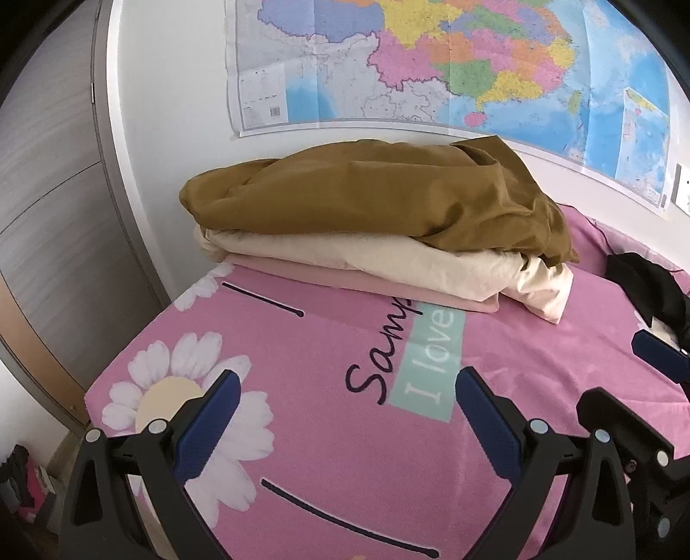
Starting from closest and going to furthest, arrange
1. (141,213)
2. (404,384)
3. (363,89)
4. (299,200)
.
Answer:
(404,384)
(299,200)
(363,89)
(141,213)

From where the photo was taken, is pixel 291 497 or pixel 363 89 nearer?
pixel 291 497

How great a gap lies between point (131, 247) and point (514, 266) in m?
1.357

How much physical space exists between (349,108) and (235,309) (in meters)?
0.403

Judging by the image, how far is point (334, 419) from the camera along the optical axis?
167mm

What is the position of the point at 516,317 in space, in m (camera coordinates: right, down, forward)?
(0.171, 0.023, 0.227)

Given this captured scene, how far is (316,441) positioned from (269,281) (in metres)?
0.185

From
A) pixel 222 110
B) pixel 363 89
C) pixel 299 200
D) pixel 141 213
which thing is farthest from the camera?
pixel 141 213

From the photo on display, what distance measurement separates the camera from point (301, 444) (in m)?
0.152

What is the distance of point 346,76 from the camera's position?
14.09 inches

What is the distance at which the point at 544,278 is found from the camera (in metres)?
0.196

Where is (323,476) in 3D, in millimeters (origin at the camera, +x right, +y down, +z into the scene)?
(-15, 112, 135)

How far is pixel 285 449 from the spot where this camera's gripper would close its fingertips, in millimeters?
80

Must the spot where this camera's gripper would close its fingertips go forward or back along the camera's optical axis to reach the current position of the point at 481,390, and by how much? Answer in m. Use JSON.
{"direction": "back", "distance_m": 0.046}

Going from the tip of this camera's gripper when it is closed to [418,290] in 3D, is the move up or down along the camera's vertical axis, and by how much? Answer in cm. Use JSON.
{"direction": "up", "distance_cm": 3.9}

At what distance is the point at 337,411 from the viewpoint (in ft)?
0.562

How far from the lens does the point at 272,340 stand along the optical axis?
22.1cm

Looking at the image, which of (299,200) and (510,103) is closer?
(299,200)

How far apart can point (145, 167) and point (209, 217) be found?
943 mm

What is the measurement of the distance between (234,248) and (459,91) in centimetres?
41.7

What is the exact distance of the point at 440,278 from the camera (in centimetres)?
21.3

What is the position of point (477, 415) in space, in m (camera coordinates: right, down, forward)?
(0.049, 0.046, 0.084)

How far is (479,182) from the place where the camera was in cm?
17.9

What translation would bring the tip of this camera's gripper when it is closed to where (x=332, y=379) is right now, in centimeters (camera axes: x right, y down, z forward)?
(-1.1, 2.9, 6.1)

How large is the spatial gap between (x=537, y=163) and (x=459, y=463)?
0.444 meters

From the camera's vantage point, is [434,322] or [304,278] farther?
[304,278]

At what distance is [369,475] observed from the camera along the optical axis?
0.135m
